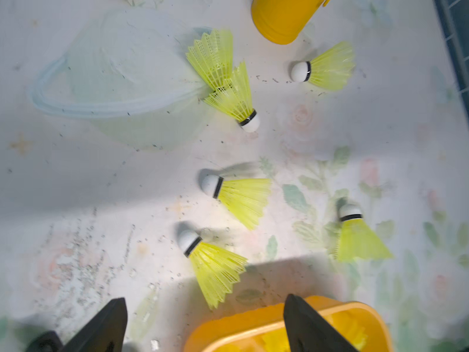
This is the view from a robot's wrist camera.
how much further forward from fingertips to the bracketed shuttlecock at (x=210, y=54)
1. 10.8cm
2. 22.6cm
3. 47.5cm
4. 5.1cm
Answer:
2
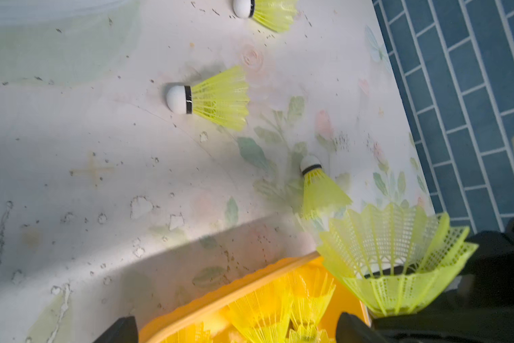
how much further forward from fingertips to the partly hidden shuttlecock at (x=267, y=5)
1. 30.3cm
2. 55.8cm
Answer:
1
